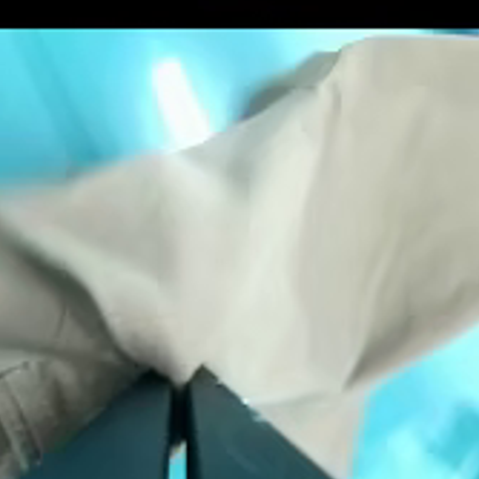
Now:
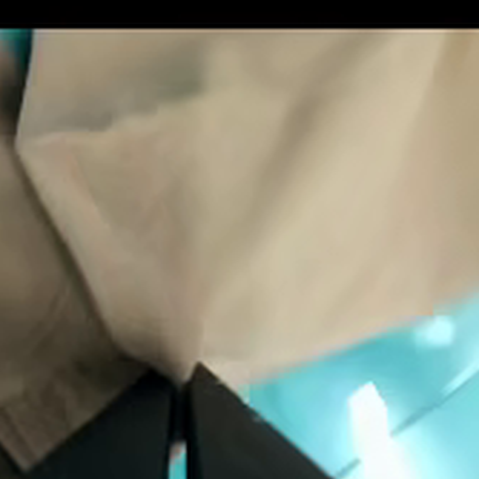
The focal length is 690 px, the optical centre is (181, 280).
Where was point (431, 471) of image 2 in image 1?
out of view
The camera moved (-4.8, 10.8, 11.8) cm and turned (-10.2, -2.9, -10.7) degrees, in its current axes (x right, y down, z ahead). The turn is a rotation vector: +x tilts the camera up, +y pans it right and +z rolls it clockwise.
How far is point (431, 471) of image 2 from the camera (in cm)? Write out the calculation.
In image 1: out of view, so can't triangulate
Depth by eye ≈ 45.5 cm
